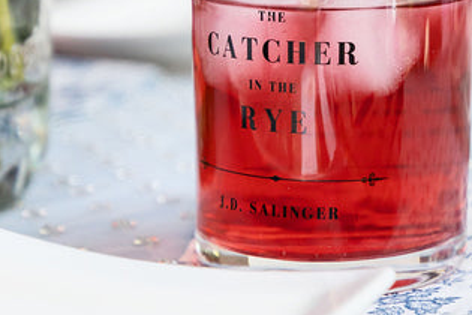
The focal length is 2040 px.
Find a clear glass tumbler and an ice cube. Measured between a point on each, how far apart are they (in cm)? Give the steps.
Clear glass tumbler: at (333, 93), depth ≈ 56.1 cm
Ice cube: at (372, 47), depth ≈ 56.0 cm
Difference in the image plane ≈ 1.7 cm
Depth difference = 56.1 − 56.0 = 0.1 cm
Distance = √(difference in the image plane² + depth difference²) = √(1.7² + 0.1²) = 1.7 cm
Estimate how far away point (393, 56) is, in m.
0.563
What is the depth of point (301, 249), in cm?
56.7
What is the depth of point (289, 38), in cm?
56.2
